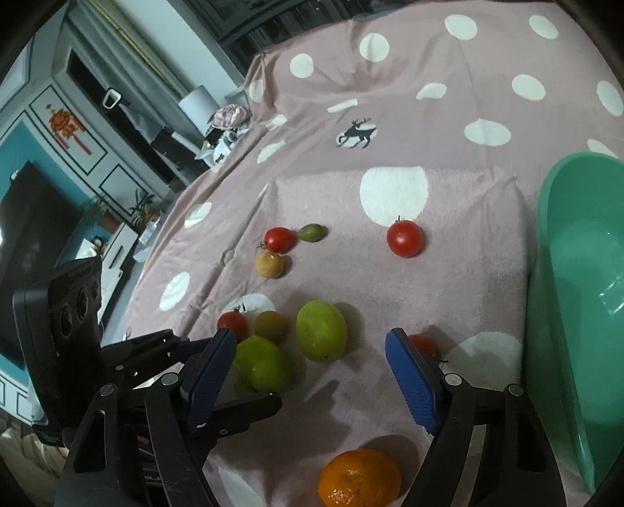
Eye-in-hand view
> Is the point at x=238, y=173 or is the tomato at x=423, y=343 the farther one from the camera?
That's the point at x=238, y=173.
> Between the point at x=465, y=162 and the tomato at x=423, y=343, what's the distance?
~207mm
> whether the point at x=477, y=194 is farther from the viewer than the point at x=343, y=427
yes
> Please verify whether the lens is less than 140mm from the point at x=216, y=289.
no
